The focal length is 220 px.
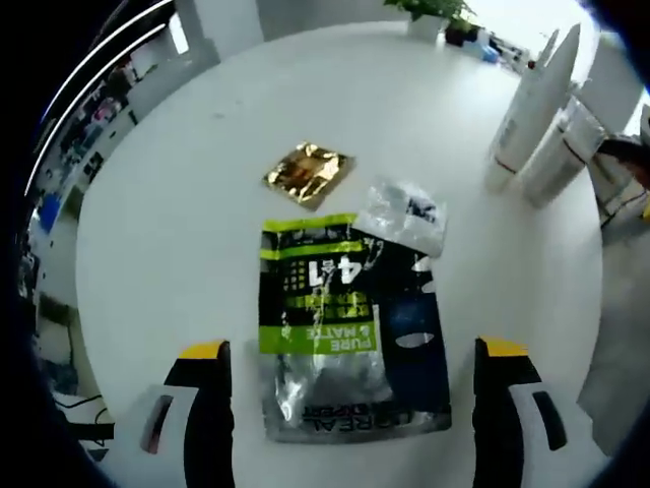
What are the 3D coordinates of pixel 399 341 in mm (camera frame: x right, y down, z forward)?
(33, 55, 119)

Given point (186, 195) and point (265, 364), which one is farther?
point (186, 195)

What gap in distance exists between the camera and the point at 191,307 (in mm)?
134

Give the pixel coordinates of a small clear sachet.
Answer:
(403, 214)

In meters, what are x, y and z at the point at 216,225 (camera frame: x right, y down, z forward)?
(-0.111, -0.022, 0.162)

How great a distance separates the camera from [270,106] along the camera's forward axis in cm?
23.8

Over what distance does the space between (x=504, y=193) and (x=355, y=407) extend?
8.66 inches

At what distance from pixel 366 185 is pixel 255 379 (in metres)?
0.17

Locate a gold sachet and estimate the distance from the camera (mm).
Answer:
[309, 173], 177 mm

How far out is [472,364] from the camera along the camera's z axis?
0.365ft

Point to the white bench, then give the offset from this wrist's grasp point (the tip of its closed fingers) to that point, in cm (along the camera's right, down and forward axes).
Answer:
(173, 214), offset (-18.1, -8.9, 4.8)

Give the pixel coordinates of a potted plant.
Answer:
[432, 12]

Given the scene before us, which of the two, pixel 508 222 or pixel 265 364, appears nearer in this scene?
pixel 265 364

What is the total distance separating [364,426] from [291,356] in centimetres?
6.4

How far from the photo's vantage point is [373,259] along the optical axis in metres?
0.14

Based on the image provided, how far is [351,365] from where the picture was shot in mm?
114

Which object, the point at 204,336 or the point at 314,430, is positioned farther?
the point at 204,336

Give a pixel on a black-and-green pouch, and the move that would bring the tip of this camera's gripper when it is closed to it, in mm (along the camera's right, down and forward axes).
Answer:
(340, 329), offset (0, -3, -2)

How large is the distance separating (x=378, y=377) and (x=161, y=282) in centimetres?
19.6

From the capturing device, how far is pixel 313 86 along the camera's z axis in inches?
10.08

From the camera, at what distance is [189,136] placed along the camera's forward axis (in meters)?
0.23

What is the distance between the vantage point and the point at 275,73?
0.30m
